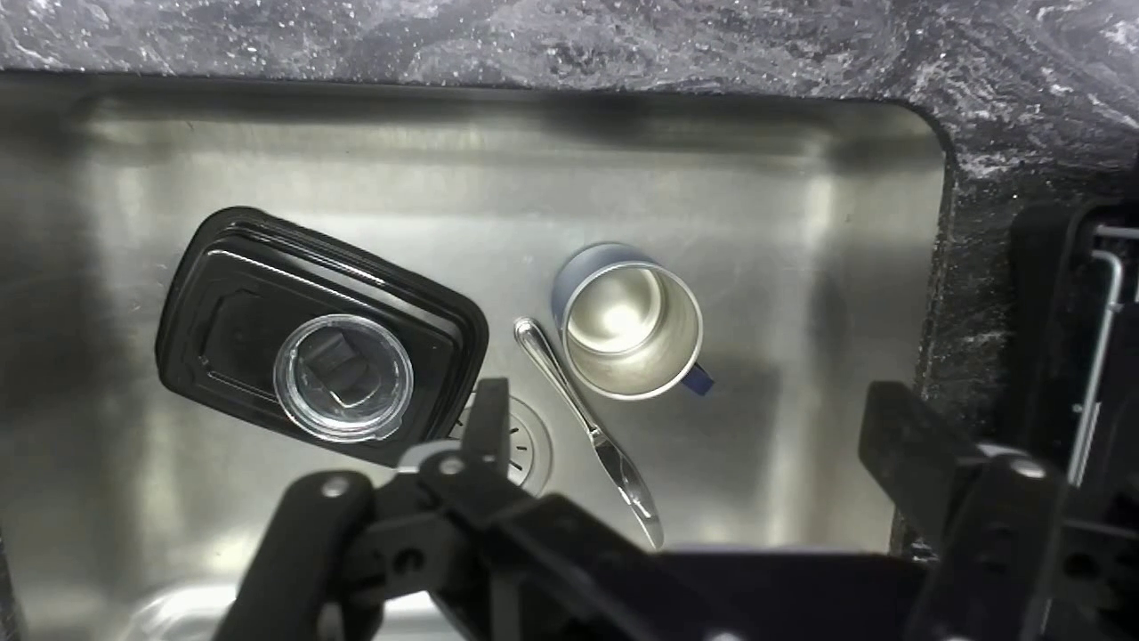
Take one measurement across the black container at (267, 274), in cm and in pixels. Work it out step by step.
True size ≈ 13.7 cm
Edge pixels: (284, 433), (355, 248)
Size in the image = sqrt((355 - 284)^2 + (433 - 248)^2) = 198 px
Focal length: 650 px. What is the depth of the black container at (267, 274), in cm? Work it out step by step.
Distance from the camera = focal length * true size / size in the image = 650 * 13.7 / 198 = 45.0 cm
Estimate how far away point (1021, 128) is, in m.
0.34
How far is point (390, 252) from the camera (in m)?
0.47
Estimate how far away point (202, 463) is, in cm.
49.9
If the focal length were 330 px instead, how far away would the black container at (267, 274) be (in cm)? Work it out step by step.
Distance from the camera = focal length * true size / size in the image = 330 * 13.7 / 198 = 22.8 cm
